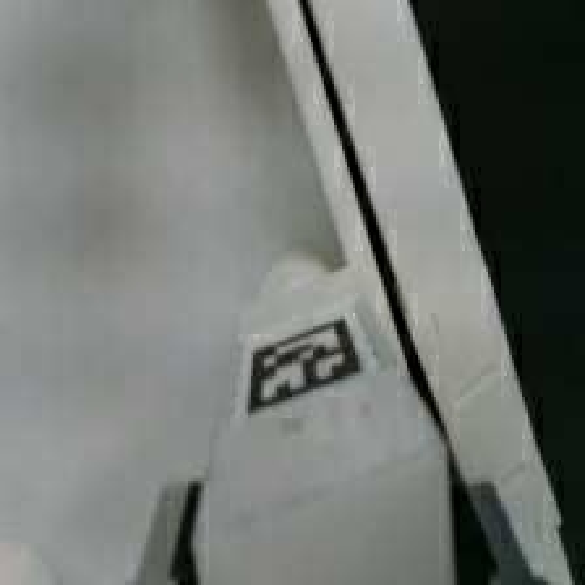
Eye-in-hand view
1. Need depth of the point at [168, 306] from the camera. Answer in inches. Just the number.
5.6
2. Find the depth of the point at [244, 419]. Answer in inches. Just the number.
2.8
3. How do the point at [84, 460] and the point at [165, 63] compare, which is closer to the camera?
point at [165, 63]
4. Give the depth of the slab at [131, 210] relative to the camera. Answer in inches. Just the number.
5.5
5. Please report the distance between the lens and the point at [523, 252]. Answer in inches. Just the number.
5.3
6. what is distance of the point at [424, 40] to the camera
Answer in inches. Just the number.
5.0
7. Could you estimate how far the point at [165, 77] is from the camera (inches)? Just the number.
5.2
